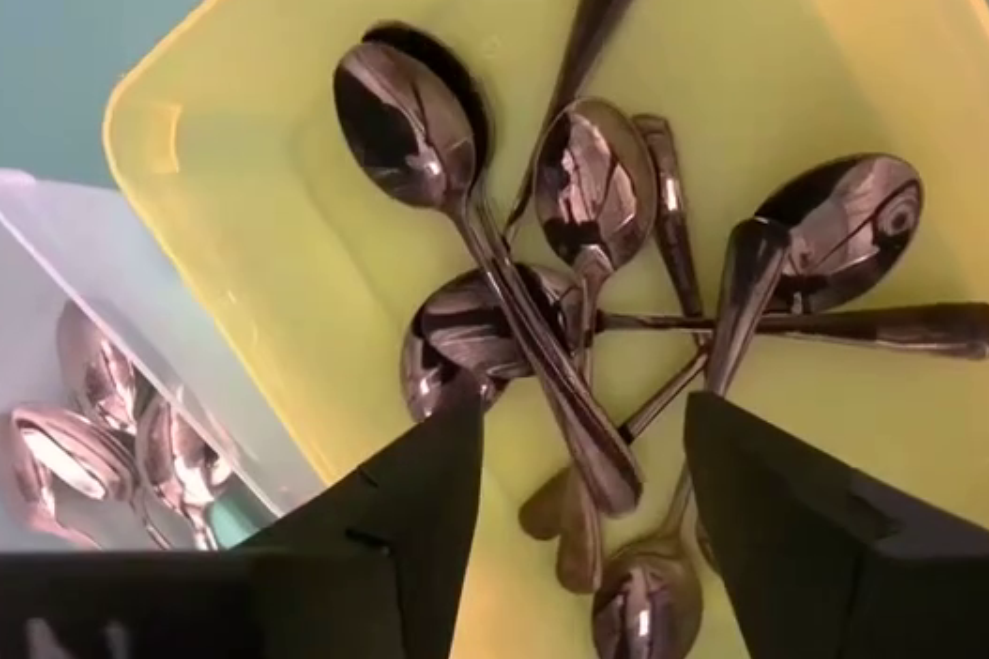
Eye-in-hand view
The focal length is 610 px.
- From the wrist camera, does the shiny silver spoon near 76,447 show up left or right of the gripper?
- Left.
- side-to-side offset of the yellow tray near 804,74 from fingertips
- 6.4 cm to the right.
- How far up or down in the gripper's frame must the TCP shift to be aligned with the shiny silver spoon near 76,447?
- 7.7 cm down.
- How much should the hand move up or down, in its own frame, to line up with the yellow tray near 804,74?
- 6.2 cm up.
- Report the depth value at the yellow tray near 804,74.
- 17.3 cm.
